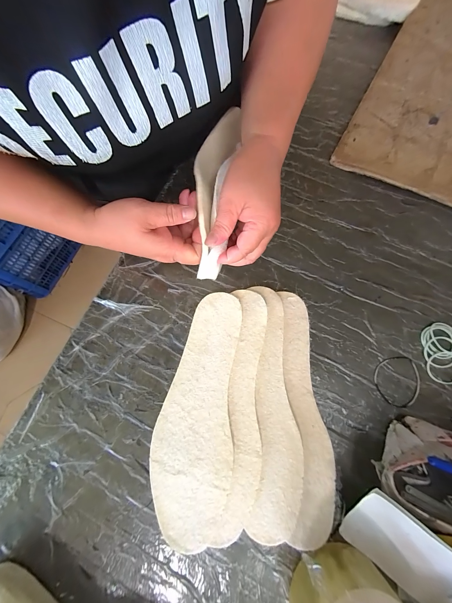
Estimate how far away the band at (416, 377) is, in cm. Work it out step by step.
Edge pixels: (397, 355), (397, 408)
Actual size ≈ 6.6 cm
Size in the image = 408 - 355 = 53 px
Focal length ≈ 230 px
Distance = focal length × actual size / size in the image = 230 × 6.6 / 53 = 28.6 cm
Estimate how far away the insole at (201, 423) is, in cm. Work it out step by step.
Edge pixels: (204, 297), (188, 553)
Actual size ≈ 30.9 cm
Size in the image = √((204 - 188)² + (553 - 297)²) = 256 px
Distance = focal length × actual size / size in the image = 230 × 30.9 / 256 = 27.8 cm
